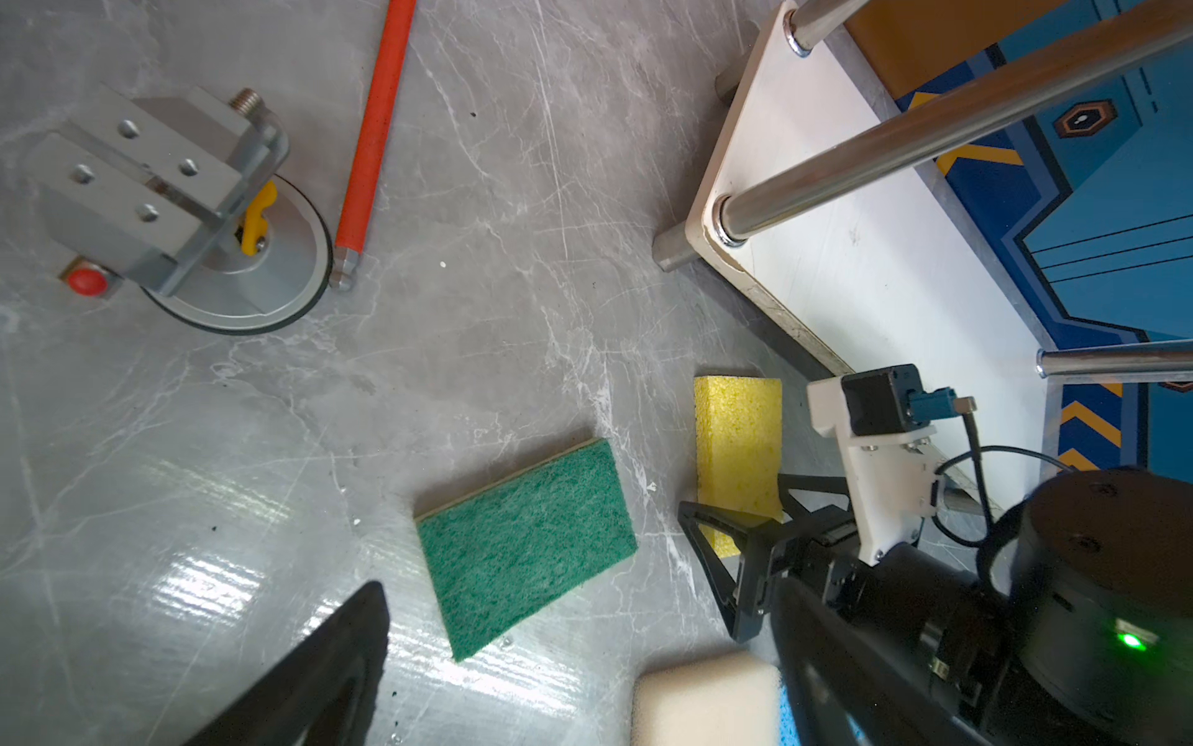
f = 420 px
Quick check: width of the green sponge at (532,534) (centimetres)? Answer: About 6.8 centimetres, judging by the image.
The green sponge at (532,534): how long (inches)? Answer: About 4.4 inches.
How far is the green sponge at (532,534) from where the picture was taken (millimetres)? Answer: It's 225 millimetres away.
